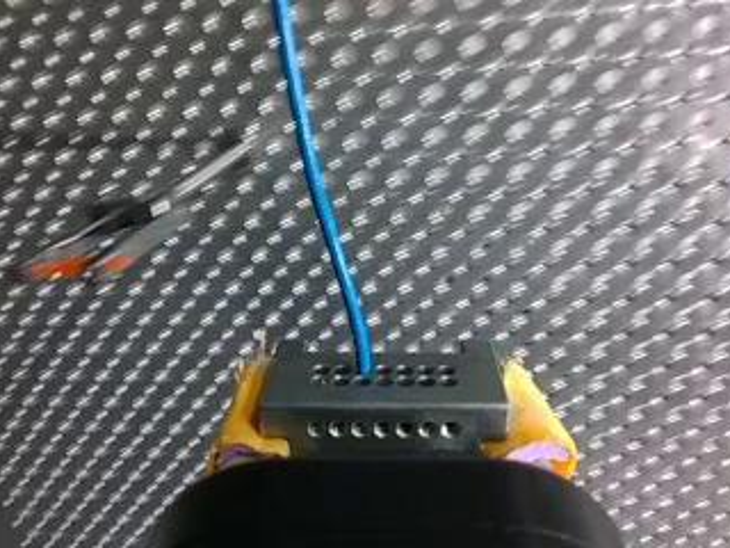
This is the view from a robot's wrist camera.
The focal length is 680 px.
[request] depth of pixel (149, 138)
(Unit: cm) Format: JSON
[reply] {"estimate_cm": 36.4}
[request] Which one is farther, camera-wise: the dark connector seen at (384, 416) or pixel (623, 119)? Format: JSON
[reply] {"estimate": "pixel (623, 119)"}
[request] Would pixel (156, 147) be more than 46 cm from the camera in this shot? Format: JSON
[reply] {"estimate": false}
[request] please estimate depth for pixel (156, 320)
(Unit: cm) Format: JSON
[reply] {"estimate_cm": 41.1}
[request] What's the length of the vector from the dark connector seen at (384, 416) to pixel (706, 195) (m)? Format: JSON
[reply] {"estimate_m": 0.271}
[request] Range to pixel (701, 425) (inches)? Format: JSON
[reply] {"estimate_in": 14.8}
